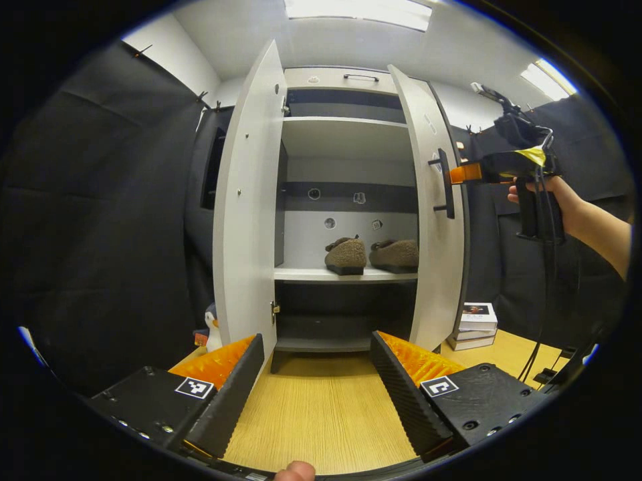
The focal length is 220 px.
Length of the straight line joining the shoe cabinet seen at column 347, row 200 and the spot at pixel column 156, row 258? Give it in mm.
I'd say 851 mm.
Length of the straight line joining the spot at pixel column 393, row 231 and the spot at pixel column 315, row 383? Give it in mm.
I'd say 633 mm.
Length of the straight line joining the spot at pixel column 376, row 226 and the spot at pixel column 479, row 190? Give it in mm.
I'd say 794 mm.
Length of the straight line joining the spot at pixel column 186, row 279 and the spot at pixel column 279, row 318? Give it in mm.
I'd say 624 mm.
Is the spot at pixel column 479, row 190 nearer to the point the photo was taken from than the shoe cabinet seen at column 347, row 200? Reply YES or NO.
NO
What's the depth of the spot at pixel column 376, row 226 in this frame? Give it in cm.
The camera is 76.2 cm from the spot at pixel column 376, row 226.
